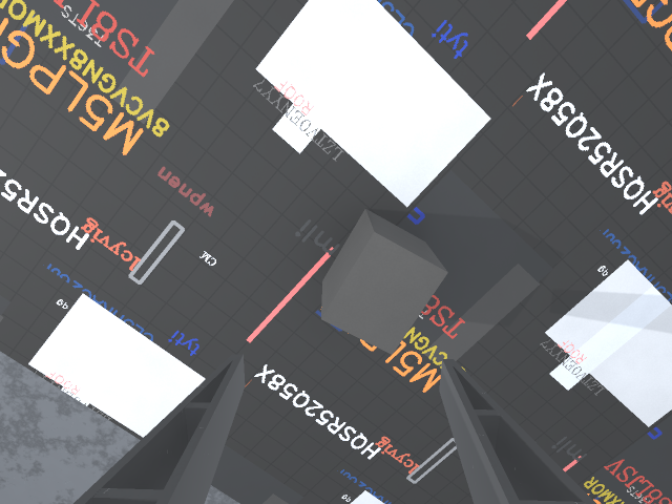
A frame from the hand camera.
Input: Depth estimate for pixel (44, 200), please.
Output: 211 millimetres
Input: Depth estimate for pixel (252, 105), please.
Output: 199 millimetres
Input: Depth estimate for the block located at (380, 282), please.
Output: 179 millimetres
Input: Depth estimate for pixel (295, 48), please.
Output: 192 millimetres
